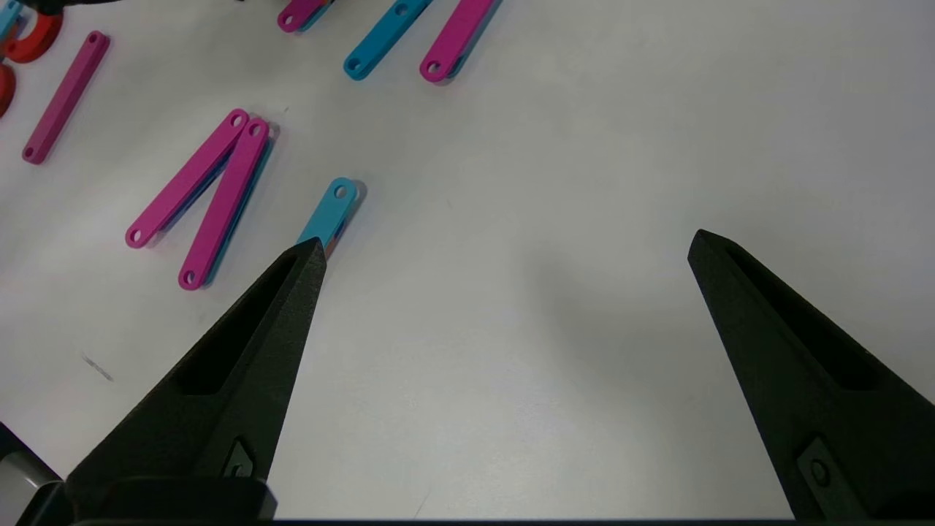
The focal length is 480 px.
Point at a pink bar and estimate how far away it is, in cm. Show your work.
Position in the image: (66, 96)
Opposite edges: (30, 163), (103, 33)
Size in pixels = sqrt((103 - 30)**2 + (163 - 33)**2) = 149 px
Physical size ~ 12.6 cm
Distance from the camera = focal length * physical size / size in pixels = 480 * 12.6 / 149 = 40.6 cm
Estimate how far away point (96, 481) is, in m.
0.063
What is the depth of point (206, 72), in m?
0.376
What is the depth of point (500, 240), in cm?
28.1
